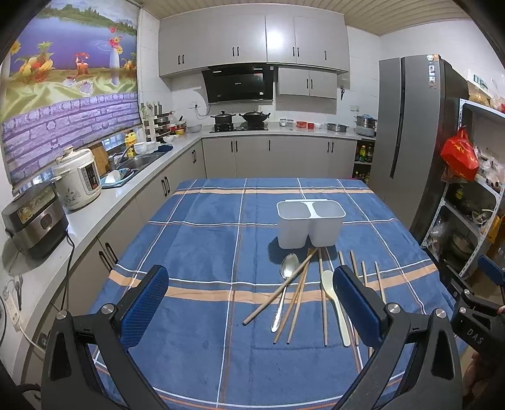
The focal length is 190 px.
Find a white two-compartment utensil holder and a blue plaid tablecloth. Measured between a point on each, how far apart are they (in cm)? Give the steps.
White two-compartment utensil holder: pixel (310, 223), depth: about 40.3 cm
Blue plaid tablecloth: pixel (202, 239), depth: about 48.2 cm
Difference across the image: about 25.6 cm
Depth difference = 48.2 - 40.3 = 7.9 cm
Straight-line distance = sqrt(difference across the image^2 + depth difference^2) = sqrt(25.6^2 + 7.9^2) = 26.8 cm
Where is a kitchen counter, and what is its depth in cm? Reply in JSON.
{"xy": [104, 202], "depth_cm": 75.8}
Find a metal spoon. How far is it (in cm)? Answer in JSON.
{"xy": [288, 266], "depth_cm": 38.6}
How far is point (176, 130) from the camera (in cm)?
232.0
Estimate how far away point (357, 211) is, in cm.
57.6
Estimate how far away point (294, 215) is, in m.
0.46
